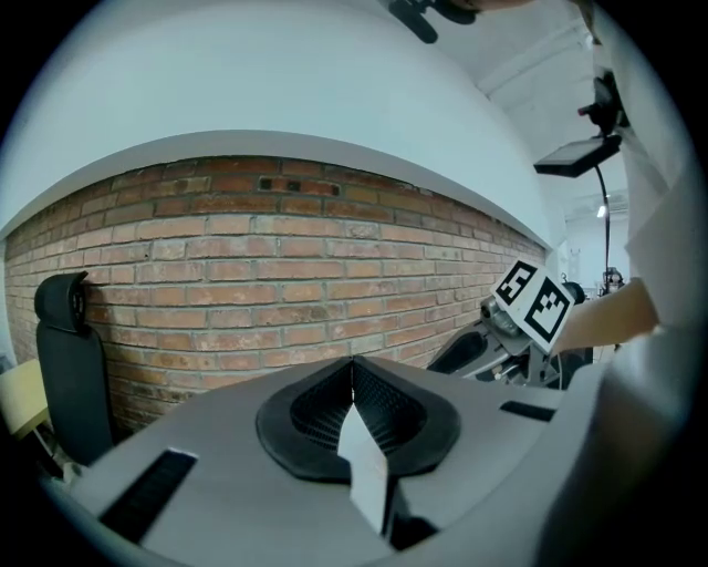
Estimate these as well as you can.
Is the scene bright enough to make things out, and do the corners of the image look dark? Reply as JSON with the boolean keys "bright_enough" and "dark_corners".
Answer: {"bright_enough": true, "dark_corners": true}
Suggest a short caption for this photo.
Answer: Fisheye gripper view facing a brick wall
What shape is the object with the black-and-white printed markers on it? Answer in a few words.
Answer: Roughly a cube
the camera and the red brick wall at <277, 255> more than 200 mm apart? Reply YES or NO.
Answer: YES
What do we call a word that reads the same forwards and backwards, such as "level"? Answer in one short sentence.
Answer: It is called a palindrome.
